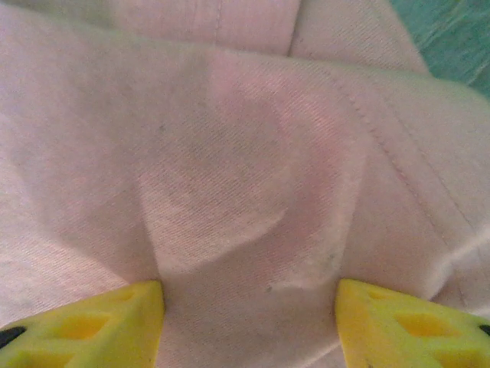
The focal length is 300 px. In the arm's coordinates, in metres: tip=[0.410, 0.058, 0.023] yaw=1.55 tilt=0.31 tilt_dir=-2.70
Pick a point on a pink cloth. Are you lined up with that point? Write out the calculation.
Pink cloth: at (230, 138)
Spot straight below the gripper: (249, 294)
Offset right in the picture: about -0.005 m
Offset up in the picture: about 0.048 m
Picture right, in the arm's axes = (cos(yaw), sin(yaw)) = (cos(1.55), sin(1.55)) = (0.021, 1.000)
Picture up, in the arm's axes = (-sin(yaw), cos(yaw)) = (-1.000, 0.021)
Move = offset right * picture right + offset up * picture up = -0.005 * (0.021, 1.000) + 0.048 * (-1.000, 0.021) = (-0.048, -0.004) m
Goal = tip + move = (0.410, 0.058) + (-0.048, -0.004) = (0.362, 0.054) m
Length of the move = sqrt((-0.048)^2 + (-0.004)^2) = 0.048 m
Lined up (within 0.02 m)? 0.048 >= 0.02, so no
